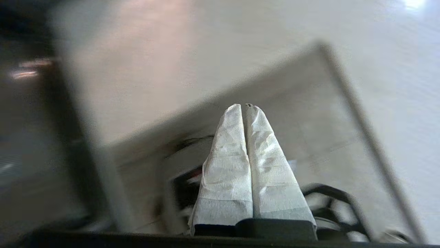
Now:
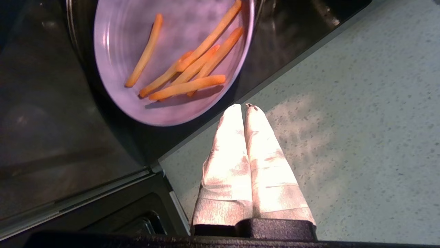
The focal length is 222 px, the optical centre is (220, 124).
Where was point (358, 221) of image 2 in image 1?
[191, 60]
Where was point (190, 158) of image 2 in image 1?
[74, 21]
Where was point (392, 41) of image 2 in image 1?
out of view
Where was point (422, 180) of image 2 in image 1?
[229, 26]
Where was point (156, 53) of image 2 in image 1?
out of view
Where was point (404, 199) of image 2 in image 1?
[218, 41]
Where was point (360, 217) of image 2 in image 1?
[193, 57]
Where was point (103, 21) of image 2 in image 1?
out of view
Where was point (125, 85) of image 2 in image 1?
out of view
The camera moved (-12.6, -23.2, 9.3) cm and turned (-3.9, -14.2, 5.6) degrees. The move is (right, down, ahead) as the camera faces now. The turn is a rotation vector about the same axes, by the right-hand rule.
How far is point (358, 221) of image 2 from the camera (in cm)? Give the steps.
Match in image 1: (191, 60)
Lens distortion: small
Without the rotation = (191, 60) rotated by (3.9, 14.2, -5.6) degrees = (239, 44)
Shift in y = 44 - 221 = -177 px
Pixels from centre = 44 - 124 = -80 px
Depth = (focal length × move down - pixels from centre × move ahead) / shift = (222 × (-23.2) - (-80) × 9.3) / (-177) = (-5150.4 - (-744)) / (-177) = -4406.4 / (-177) = 24.9 cm
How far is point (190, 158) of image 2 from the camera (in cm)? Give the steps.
Match in image 1: (74, 21)
Lens distortion: small
Without the rotation = (74, 21) rotated by (3.9, 14.2, -5.6) degrees = (131, 27)
Shift in y = 27 - 158 = -131 px
Pixels from centre = 27 - 124 = -97 px
Depth = (focal length × move down - pixels from centre × move ahead) / shift = (222 × (-23.2) - (-97) × 9.3) / (-131) = (-5150.4 - (-902.1)) / (-131) = -4248.3 / (-131) = 32.4 cm
